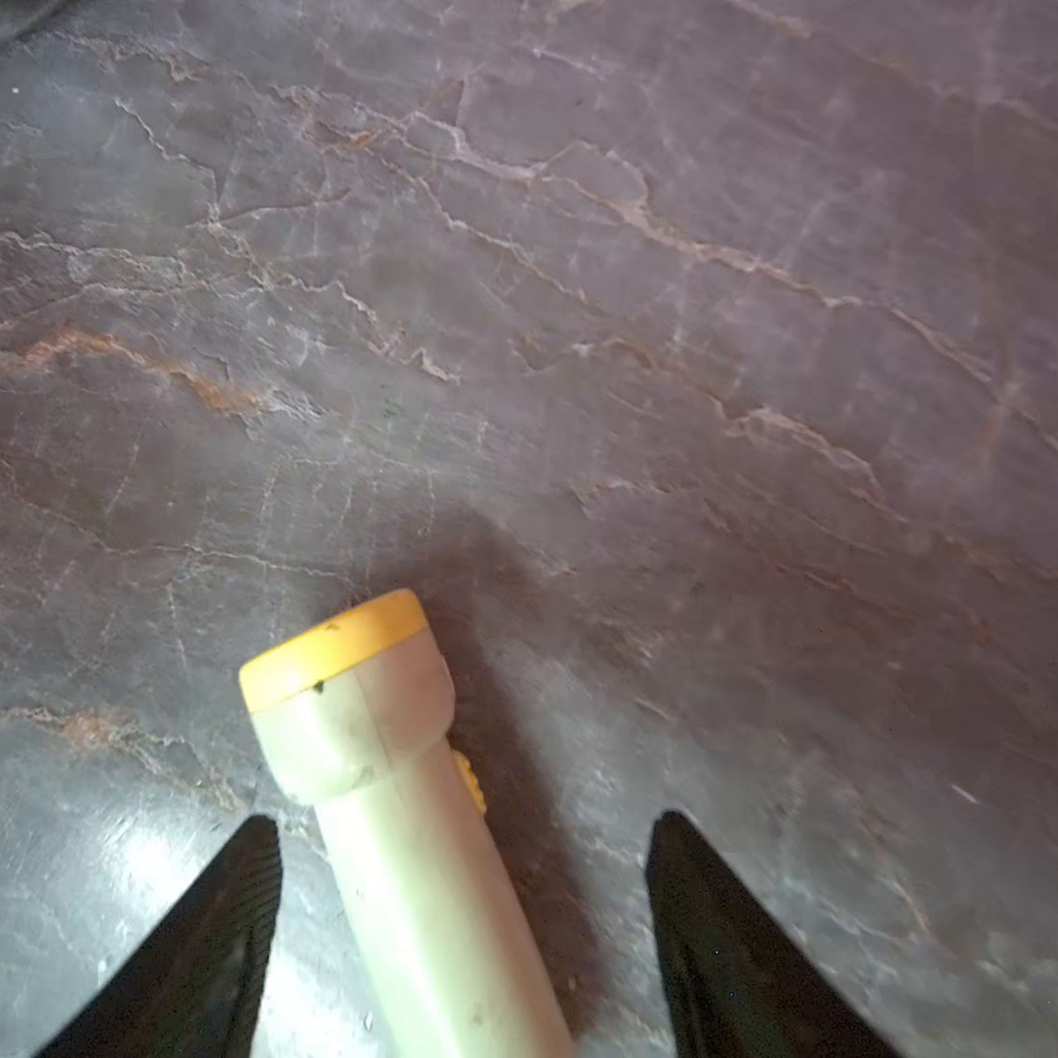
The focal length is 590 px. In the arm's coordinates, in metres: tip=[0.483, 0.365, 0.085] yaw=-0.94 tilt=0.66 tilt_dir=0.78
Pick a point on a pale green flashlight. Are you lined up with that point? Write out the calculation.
Pale green flashlight: pixel (414, 868)
Spot straight below the gripper: (476, 799)
Offset right in the picture: about -0.012 m
Offset up in the picture: about -0.011 m
Picture right, in the arm's axes = (cos(yaw), sin(yaw)) = (cos(-0.94), sin(-0.94)) = (0.590, -0.808)
Picture up, in the arm's axes = (-sin(yaw), cos(yaw)) = (0.808, 0.590)
Move = offset right * picture right + offset up * picture up = -0.012 * (0.590, -0.808) + (-0.011) * (0.808, 0.590) = (-0.016, 0.003) m
Target = tip + move = (0.483, 0.365) + (-0.016, 0.003) = (0.467, 0.368) m
Length of the move = sqrt((-0.016)^2 + 0.003^2) = 0.016 m
Lined up (within 0.02 m)? 0.016 < 0.02, so yes
